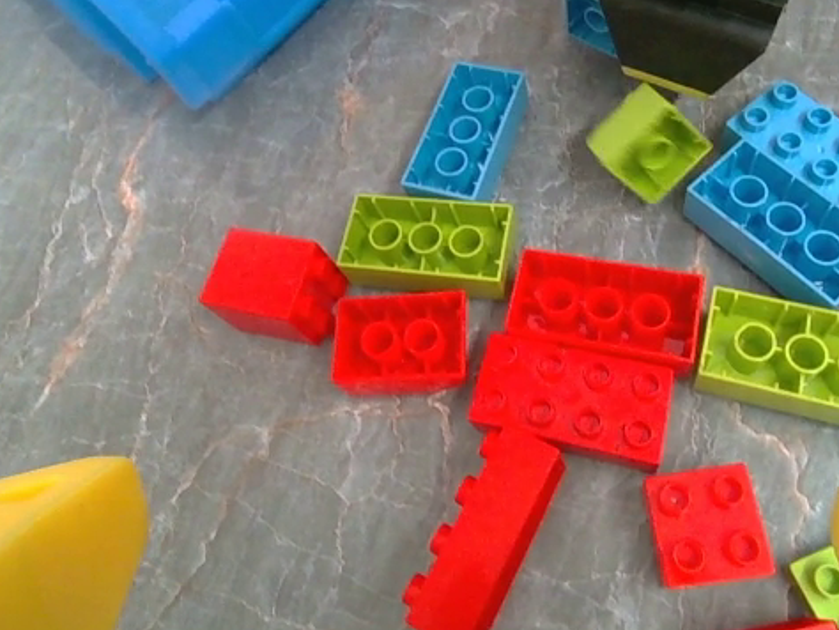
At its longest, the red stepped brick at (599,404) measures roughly 6.4 cm.
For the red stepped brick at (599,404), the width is 3.2 cm.
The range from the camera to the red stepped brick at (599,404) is 22.7 cm.
